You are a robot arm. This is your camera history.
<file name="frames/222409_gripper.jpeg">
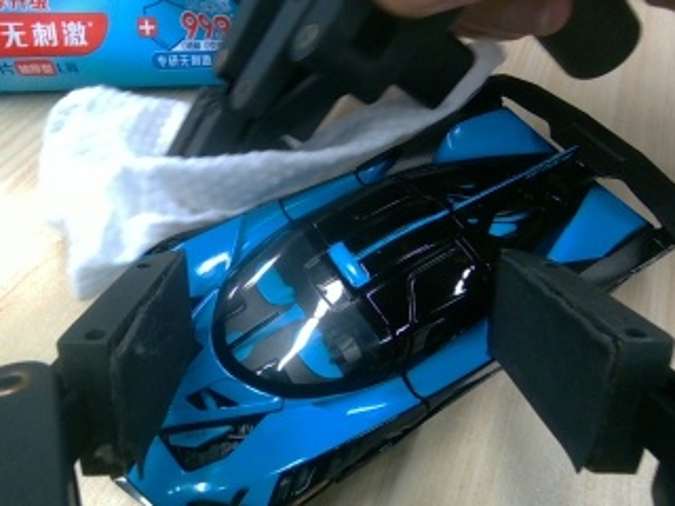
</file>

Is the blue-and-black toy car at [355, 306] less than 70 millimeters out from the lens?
No
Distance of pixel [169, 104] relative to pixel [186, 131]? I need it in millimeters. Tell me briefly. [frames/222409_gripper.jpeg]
About 32 millimeters.
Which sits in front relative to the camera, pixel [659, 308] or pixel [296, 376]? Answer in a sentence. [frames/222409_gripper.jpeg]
Pixel [296, 376] is nearer.
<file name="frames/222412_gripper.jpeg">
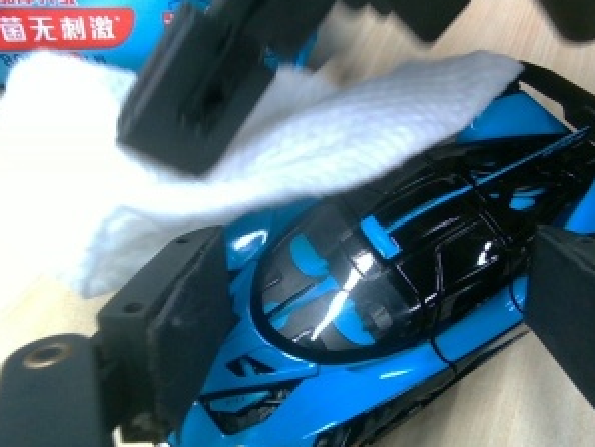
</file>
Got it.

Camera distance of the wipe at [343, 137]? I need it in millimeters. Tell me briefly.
Depth: 102 millimeters.
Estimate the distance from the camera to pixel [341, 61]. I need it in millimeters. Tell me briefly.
Roughly 192 millimeters from the viewpoint.
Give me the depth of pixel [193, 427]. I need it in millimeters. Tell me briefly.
Maybe 80 millimeters.
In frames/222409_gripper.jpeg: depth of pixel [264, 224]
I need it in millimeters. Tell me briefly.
About 114 millimeters.
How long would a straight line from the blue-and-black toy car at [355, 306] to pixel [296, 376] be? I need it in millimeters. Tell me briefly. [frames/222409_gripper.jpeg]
20 millimeters
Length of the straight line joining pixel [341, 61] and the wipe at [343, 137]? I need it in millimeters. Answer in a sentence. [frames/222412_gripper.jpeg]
It comes to 104 millimeters.
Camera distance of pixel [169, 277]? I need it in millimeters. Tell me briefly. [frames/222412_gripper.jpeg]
Approximately 72 millimeters.
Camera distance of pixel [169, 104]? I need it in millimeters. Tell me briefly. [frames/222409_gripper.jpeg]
Roughly 143 millimeters from the viewpoint.
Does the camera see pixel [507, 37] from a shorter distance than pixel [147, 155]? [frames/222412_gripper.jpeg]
No
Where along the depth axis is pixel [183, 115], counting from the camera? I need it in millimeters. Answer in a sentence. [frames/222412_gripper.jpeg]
I'd estimate 107 millimeters.
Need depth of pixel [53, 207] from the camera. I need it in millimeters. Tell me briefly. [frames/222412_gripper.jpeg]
Roughly 119 millimeters.
